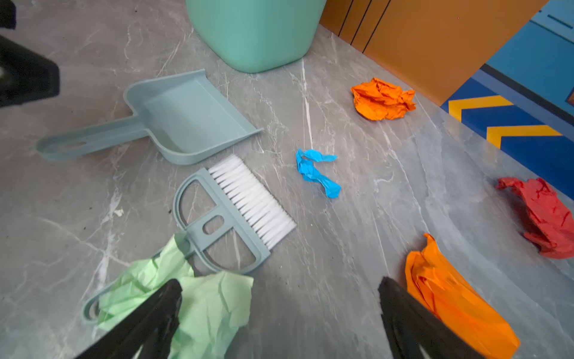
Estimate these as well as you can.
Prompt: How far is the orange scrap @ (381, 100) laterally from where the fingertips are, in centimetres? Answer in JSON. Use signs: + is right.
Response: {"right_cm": 17.2}

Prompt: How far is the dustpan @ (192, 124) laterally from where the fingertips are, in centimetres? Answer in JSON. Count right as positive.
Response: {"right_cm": -10.5}

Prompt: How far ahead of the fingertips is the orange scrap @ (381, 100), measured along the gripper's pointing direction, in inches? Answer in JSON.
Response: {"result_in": 11.2}

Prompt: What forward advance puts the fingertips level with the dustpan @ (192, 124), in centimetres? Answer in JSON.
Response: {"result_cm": 18.8}

